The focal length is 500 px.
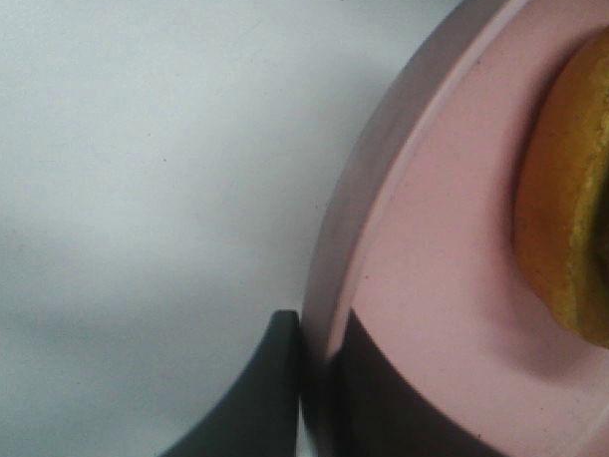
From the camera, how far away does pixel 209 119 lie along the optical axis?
0.652 feet

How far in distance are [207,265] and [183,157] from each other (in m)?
0.05

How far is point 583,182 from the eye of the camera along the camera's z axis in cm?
12.8

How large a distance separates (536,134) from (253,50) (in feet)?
0.39

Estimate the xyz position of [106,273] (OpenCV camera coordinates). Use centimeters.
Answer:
(-7.3, 1.7, 18.6)

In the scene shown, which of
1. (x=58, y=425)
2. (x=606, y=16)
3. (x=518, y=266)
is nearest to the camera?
(x=606, y=16)

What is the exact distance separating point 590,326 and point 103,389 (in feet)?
0.55

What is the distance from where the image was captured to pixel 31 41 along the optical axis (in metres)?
0.16

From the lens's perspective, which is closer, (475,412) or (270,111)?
(475,412)

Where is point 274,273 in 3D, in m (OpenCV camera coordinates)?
(-0.014, 0.021, 0.231)

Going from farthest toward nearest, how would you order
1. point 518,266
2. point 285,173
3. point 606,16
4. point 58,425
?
point 285,173
point 58,425
point 518,266
point 606,16

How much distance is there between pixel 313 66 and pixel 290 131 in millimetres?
31

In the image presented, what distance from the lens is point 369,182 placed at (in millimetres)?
89

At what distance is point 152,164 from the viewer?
7.46 inches

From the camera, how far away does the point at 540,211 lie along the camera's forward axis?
0.453ft

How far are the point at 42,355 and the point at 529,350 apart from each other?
0.16 m

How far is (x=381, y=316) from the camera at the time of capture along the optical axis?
12.6 centimetres

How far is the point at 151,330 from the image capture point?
198mm

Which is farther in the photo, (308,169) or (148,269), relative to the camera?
(308,169)

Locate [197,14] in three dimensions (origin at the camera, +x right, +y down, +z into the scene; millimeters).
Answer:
(-41, -81, 189)

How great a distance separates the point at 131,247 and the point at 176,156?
3.9cm

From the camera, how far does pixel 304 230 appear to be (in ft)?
0.78

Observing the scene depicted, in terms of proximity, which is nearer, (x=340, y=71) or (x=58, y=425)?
(x=58, y=425)
